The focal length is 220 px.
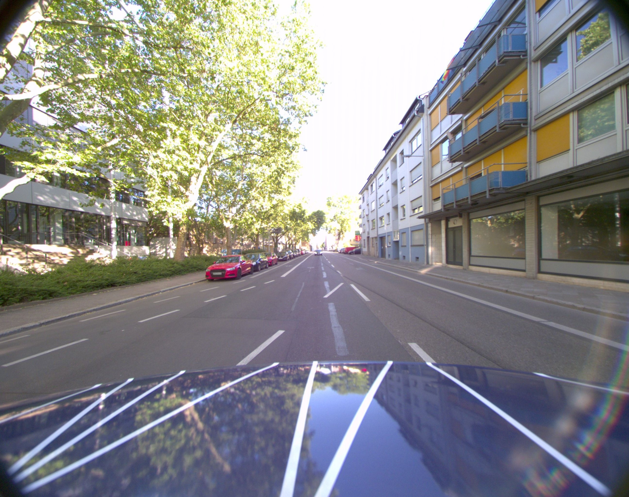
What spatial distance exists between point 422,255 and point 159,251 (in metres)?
39.6

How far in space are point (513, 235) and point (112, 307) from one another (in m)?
19.0

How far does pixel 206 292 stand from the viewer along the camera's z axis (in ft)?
31.5

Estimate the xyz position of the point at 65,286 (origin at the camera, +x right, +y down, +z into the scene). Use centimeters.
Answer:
(-930, 131, 821)

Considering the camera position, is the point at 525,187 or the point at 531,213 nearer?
the point at 525,187

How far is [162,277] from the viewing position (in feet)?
40.3

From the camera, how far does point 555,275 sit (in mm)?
8199

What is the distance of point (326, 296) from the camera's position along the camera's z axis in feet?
25.5

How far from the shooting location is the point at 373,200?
115 ft

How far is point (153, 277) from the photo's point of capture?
11.6 m

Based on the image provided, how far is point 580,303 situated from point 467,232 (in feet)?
24.8

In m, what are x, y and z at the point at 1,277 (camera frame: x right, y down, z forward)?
(-9.04, 0.77, 6.35)

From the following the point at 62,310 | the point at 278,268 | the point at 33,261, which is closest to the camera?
the point at 62,310

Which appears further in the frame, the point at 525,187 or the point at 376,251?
the point at 376,251

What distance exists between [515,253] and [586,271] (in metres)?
6.14

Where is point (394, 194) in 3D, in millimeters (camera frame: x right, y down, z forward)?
(9225, -6594, 25965)

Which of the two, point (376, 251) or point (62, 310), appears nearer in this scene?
point (62, 310)

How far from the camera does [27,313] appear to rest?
6.34 meters

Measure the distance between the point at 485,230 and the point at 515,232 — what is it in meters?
1.73

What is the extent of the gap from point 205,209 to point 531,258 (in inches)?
1610

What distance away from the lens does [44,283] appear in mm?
7570

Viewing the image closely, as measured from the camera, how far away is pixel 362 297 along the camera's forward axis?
7.50 m

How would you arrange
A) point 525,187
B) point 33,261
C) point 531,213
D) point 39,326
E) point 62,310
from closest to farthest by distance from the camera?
point 39,326, point 62,310, point 525,187, point 531,213, point 33,261
